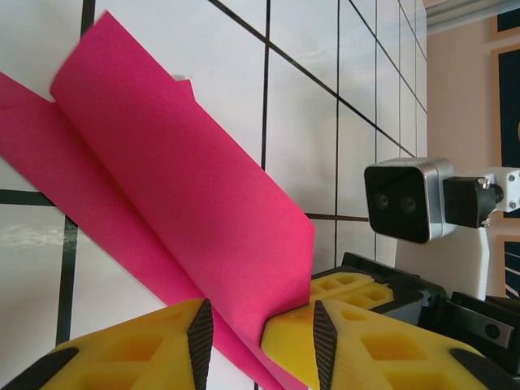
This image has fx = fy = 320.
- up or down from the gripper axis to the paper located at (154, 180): up
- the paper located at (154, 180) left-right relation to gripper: left
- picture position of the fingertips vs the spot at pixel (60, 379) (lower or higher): higher
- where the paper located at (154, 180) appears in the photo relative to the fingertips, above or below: above
